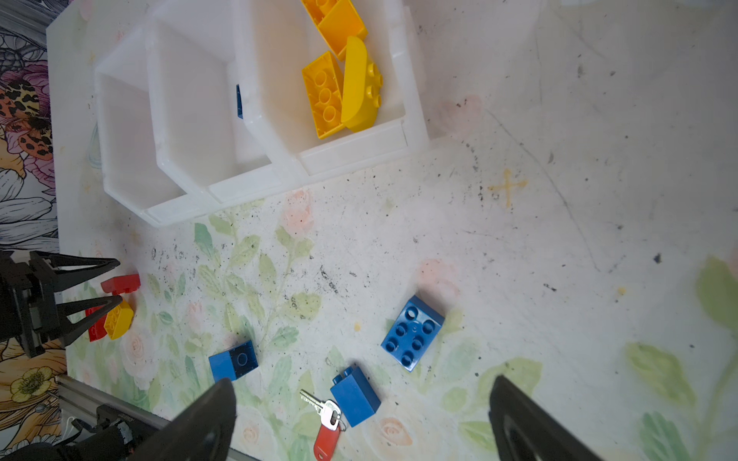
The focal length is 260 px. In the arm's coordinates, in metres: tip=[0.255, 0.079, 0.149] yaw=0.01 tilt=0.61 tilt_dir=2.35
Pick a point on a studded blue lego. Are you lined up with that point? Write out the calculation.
Studded blue lego: pixel (419, 324)
Spot straight below the gripper: (435, 299)
Offset right in the image ≈ -0.009 m
Offset up in the image ≈ -0.016 m
Image right, in the arm's axes = (cos(yaw), sin(yaw)) = (cos(0.01), sin(0.01)) = (1.000, 0.010)
Image up, in the arm's axes = (-sin(yaw), cos(yaw)) = (-0.010, 1.000)
Move = offset right × image right + offset up × image up = -0.009 × (1.000, 0.010) + (-0.016) × (-0.010, 1.000) = (-0.009, -0.016) m
Target = tip + move = (0.255, 0.079) + (-0.009, -0.016) = (0.246, 0.063) m
Distance to move = √((-0.009)² + (-0.016)²) = 0.018 m
Lined up (within 0.02 m)? 0.018 < 0.02, so yes
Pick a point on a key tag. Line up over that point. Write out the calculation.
Key tag: pixel (326, 440)
Spot straight below the gripper: (435, 299)
Offset right in the image ≈ -0.107 m
Offset up in the image ≈ -0.150 m
Image right, in the arm's axes = (cos(yaw), sin(yaw)) = (cos(0.01), sin(0.01)) = (1.000, 0.010)
Image up, in the arm's axes = (-sin(yaw), cos(yaw)) = (-0.010, 1.000)
Move = offset right × image right + offset up × image up = -0.107 × (1.000, 0.010) + (-0.150) × (-0.010, 1.000) = (-0.105, -0.151) m
Target = tip + move = (0.255, 0.079) + (-0.105, -0.151) = (0.150, -0.072) m
Distance to move = √((-0.105)² + (-0.151)²) = 0.184 m
Lined up already (within 0.02 m)? 0.184 ≥ 0.02, so no
